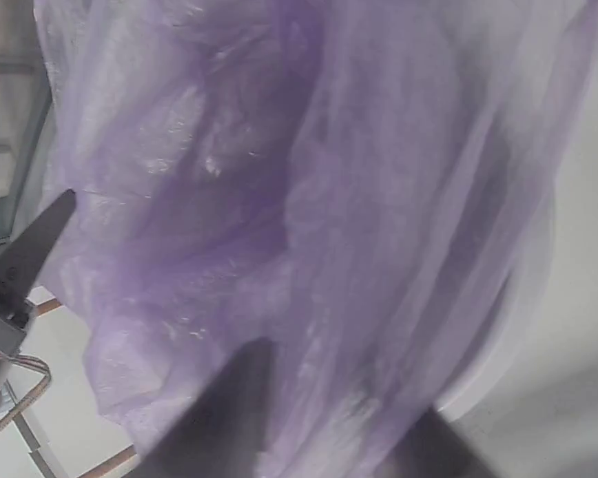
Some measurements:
Tell me the distance between the camera and pixel (575, 252).
Options: 49.3cm | 7.8cm | 14.5cm | 26.7cm
Answer: 26.7cm
Is pixel (574, 194) nearer than 10cm to the camera or not?
Options: No | Yes
Answer: No
how far apart pixel (575, 252) and pixel (591, 426)
Options: 21.1cm | 12.6cm
Answer: 21.1cm
